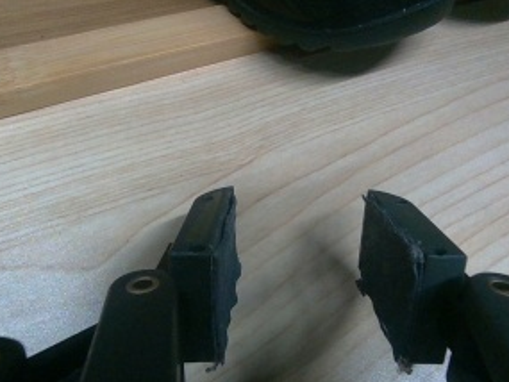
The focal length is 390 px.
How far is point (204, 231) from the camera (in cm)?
7.6
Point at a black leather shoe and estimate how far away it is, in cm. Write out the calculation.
Position in the image: (313, 22)
Edges: (243, 23), (436, 23)
Size in the image = 436 - 243 = 193 px
Actual size ~ 6.9 cm
Distance = focal length * actual size / size in the image = 390 * 6.9 / 193 = 13.9 cm
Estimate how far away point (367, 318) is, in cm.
10.7
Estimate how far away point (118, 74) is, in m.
0.134
